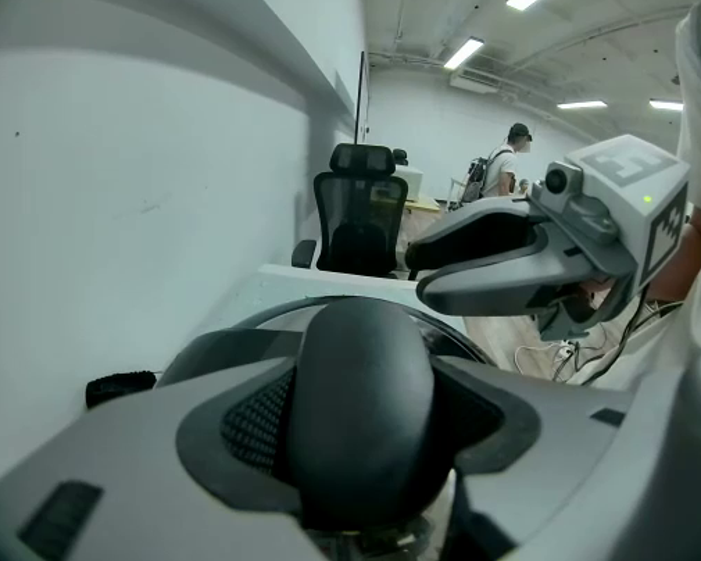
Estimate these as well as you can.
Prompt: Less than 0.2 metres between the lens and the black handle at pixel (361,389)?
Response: yes

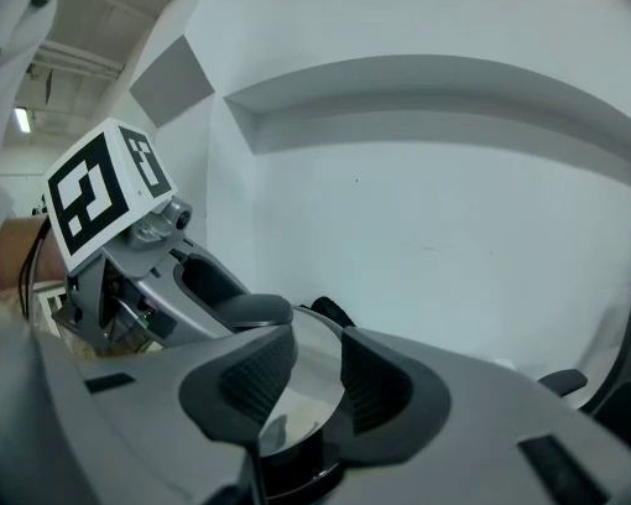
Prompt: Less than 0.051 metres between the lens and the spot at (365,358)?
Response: no

